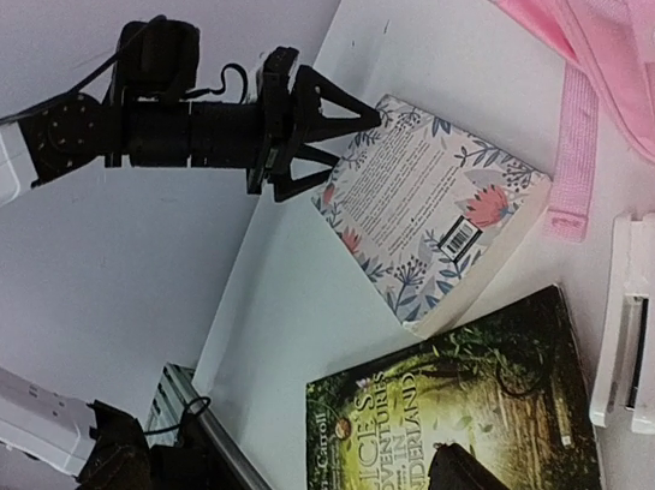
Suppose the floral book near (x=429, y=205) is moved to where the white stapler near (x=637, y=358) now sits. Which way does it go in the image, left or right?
Right.
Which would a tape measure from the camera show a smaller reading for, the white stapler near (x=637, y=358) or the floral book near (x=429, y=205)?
The white stapler.
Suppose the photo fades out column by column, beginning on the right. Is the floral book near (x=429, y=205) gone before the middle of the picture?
Yes.
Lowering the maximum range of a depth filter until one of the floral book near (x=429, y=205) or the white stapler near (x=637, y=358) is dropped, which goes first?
The floral book.
